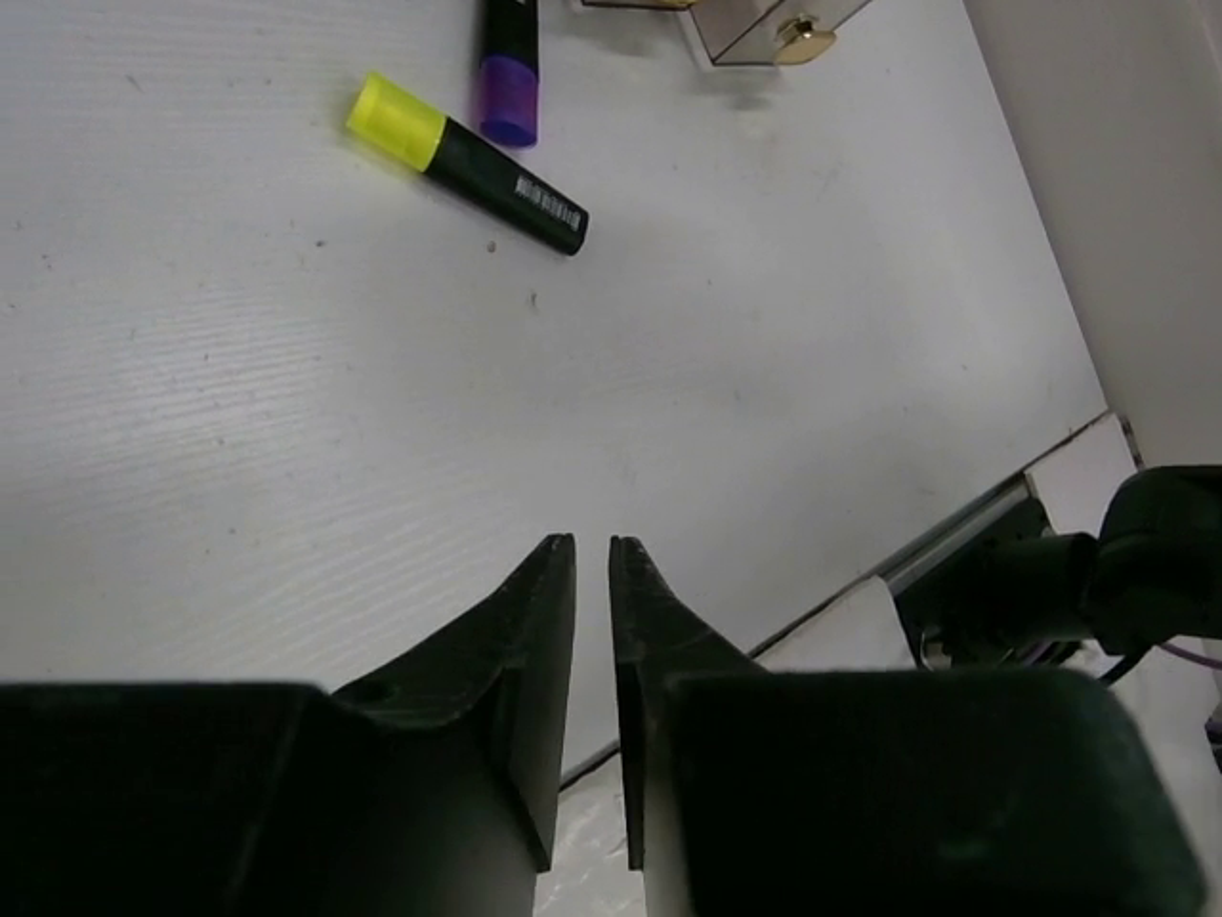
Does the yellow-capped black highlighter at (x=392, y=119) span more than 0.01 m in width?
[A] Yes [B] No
A
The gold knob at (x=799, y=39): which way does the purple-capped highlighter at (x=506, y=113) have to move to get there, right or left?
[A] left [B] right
B
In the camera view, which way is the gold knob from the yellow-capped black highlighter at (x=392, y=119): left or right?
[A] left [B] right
B
